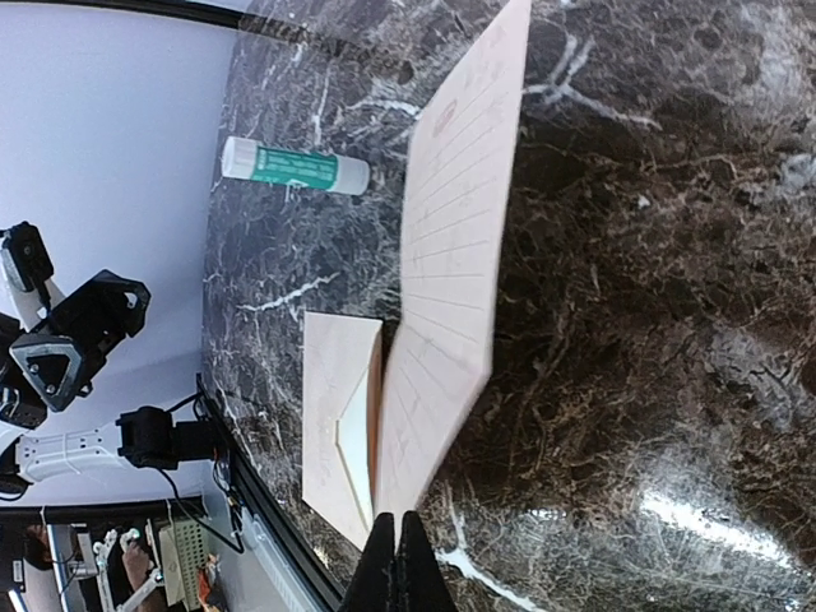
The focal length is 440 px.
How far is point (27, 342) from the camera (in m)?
0.245
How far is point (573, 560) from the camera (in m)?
0.140
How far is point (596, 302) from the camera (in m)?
0.141
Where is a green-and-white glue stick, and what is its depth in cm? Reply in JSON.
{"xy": [247, 160], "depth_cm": 22.1}
